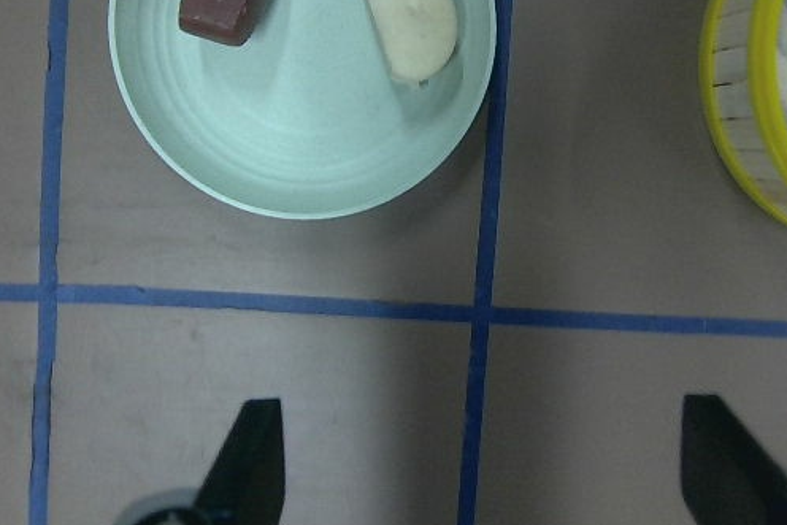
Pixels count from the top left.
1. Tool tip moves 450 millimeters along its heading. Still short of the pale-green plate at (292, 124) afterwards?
no
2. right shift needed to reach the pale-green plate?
no
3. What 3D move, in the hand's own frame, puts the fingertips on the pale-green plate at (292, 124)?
left 84 millimeters / up 50 millimeters / forward 251 millimeters
